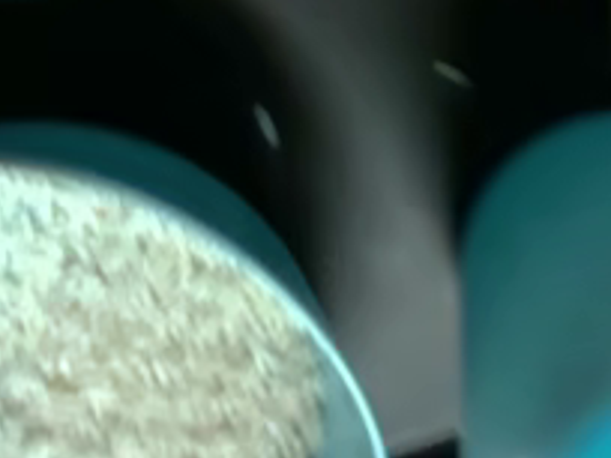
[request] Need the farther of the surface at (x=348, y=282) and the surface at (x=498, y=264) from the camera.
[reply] The surface at (x=348, y=282)
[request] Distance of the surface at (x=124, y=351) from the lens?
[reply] 7.0 in
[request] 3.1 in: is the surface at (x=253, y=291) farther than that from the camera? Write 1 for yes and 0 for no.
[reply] 1
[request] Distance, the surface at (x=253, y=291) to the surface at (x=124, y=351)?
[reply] 1.0 in
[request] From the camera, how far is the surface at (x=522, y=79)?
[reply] 6.6 in
